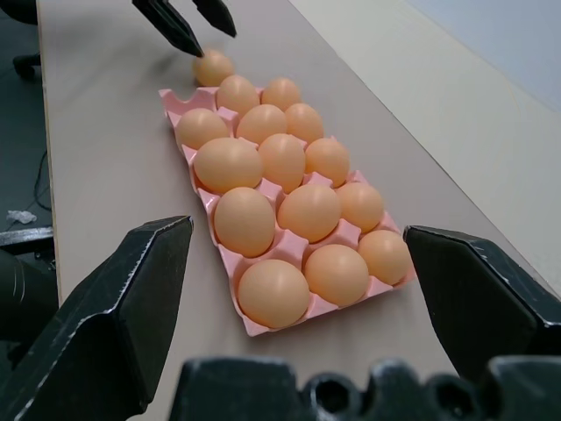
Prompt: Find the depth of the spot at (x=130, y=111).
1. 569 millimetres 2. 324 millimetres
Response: 2. 324 millimetres

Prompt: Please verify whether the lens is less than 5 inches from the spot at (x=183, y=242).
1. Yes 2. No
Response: 1. Yes

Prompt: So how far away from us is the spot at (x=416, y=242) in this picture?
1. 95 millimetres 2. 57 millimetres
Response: 1. 95 millimetres

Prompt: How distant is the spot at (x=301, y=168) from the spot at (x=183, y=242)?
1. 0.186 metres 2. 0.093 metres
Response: 1. 0.186 metres

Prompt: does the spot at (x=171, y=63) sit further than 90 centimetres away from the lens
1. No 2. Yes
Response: 1. No

